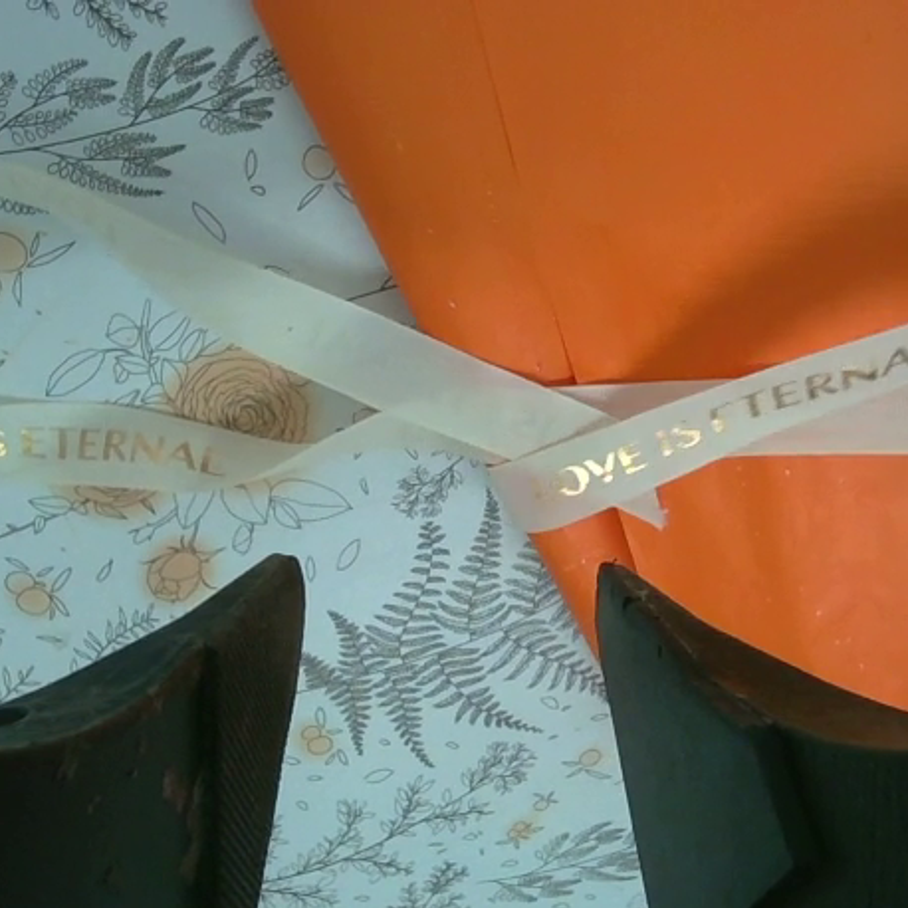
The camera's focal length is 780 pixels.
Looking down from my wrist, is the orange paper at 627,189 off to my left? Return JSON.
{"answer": false}
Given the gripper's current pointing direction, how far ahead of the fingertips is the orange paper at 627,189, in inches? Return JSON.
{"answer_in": 4}
